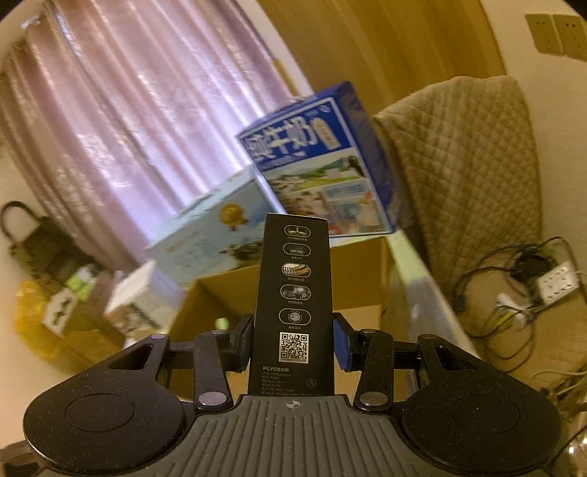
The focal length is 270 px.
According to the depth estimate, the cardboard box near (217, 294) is 0.49 m from the camera.
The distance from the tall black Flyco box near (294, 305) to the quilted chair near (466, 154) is 0.58 m.
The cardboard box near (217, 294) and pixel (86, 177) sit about 1.52 m from each other.
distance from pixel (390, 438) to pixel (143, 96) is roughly 1.58 m
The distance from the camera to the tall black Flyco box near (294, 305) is 0.13 m.
